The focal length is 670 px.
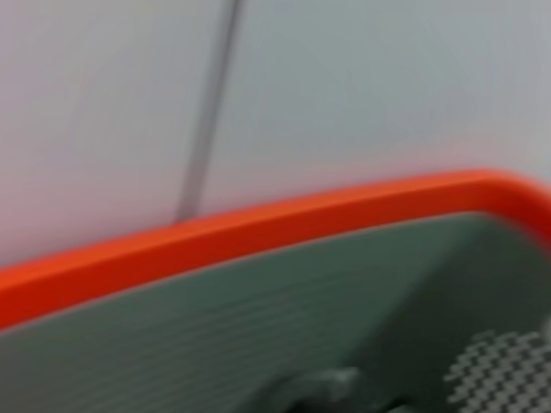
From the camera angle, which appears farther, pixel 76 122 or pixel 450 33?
pixel 450 33

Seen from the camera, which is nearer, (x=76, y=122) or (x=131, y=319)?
(x=76, y=122)

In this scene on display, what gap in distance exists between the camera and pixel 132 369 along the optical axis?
1.043ft

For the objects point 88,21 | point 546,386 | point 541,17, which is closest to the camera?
point 88,21

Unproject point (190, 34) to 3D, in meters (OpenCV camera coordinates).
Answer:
(-0.030, -0.060, 0.234)

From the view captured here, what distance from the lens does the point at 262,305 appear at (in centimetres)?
34.0

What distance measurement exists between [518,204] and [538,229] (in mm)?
17

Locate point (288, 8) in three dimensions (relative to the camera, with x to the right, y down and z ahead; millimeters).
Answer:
(5, -72, 245)

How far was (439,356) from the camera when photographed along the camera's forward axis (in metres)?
0.43

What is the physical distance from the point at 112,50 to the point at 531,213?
0.24m

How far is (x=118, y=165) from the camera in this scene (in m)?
0.26

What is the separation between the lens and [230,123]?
0.890 ft

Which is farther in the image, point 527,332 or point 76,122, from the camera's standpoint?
point 527,332

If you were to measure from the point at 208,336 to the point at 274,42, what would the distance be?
0.504ft

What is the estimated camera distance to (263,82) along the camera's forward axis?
0.26 m

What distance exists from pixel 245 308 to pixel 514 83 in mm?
176

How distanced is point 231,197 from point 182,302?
0.173 feet

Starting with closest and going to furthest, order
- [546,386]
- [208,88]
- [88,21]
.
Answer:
[88,21]
[208,88]
[546,386]

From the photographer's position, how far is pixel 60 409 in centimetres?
31.0

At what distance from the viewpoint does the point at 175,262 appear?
0.931ft

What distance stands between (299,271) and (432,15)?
135mm

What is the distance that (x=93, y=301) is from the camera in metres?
0.27

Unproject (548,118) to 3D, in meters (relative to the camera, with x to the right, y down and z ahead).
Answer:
(0.153, -0.049, 0.382)
